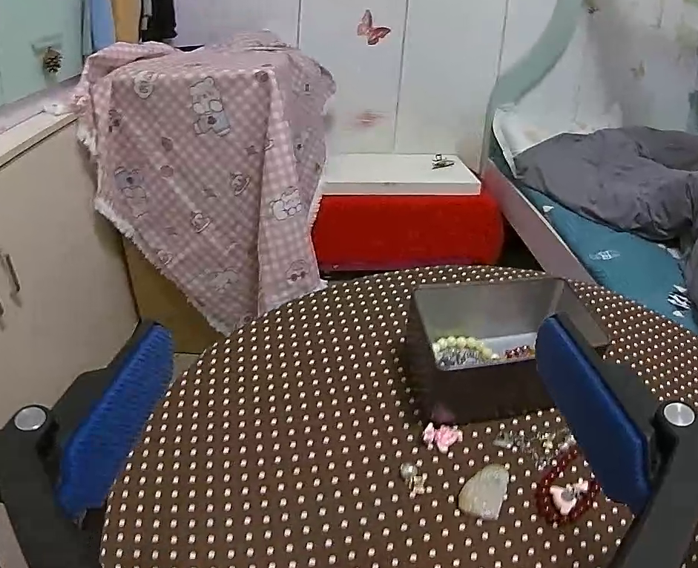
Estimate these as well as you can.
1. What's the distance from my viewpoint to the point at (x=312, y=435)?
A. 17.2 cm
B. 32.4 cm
B
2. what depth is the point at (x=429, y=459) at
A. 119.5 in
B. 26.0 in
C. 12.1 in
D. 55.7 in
C
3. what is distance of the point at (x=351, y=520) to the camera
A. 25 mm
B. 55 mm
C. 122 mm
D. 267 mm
D
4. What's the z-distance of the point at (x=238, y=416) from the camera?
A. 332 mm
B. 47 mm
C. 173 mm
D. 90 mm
A
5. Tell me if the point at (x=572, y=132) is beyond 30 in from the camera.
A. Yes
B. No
A
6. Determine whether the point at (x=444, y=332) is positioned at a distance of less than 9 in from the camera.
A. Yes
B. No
B
